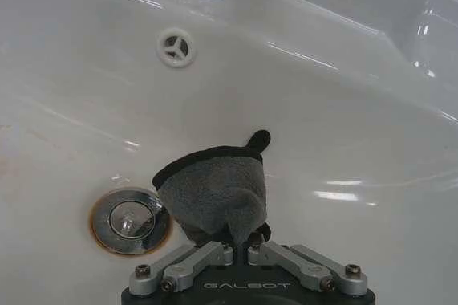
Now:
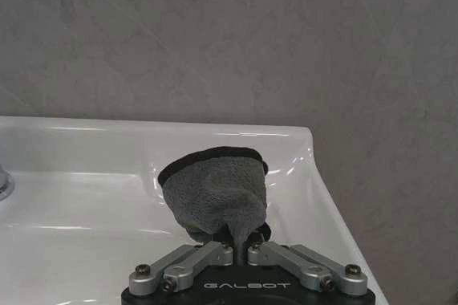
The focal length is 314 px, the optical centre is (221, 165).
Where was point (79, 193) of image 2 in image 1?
[314, 28]
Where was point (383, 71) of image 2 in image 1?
out of view
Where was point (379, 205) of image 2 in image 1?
out of view
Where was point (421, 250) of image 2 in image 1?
out of view
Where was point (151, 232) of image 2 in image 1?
[424, 110]
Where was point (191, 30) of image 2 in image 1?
out of view
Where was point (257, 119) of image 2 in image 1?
out of view
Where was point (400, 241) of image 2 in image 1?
out of view
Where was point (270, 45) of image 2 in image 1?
out of view
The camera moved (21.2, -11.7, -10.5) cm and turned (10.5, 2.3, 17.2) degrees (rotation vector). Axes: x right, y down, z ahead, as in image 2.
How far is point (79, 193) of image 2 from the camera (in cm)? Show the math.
In image 1: (314, 28)
Lens distortion: small
Without the rotation = (314, 28) rotated by (-10.5, -2.3, -17.2) degrees = (262, 75)
Disparity in x = 262 - 79 = 183 px
Pixels from centre = 262 - 221 = 41 px
Depth = (focal length × move right - pixels from centre × move ahead) / disparity = (314 × 21.2 - 41 × (-10.5)) / 183 = (6656.8 - (-430.5)) / 183 = 7087.3 / 183 = 38.7 cm
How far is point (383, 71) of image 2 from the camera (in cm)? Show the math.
In image 1: out of view, so can't triangulate
Estimated depth ≈ 41.0 cm
